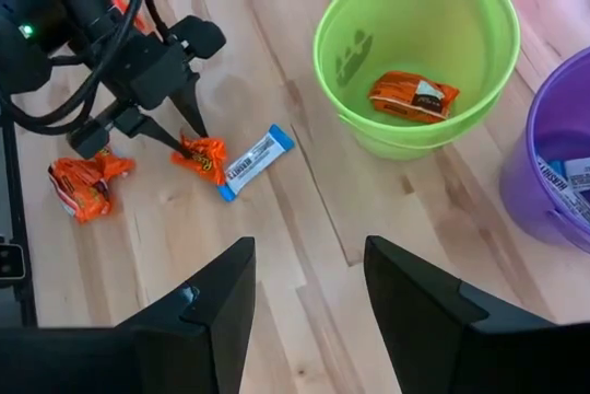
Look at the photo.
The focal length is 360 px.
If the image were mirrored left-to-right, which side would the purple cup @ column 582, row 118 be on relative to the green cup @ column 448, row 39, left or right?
left

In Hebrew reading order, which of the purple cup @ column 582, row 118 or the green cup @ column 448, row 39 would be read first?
the purple cup

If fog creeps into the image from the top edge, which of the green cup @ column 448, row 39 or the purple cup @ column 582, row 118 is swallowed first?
the green cup

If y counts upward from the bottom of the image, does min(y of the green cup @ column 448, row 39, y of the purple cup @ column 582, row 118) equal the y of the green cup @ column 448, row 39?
no

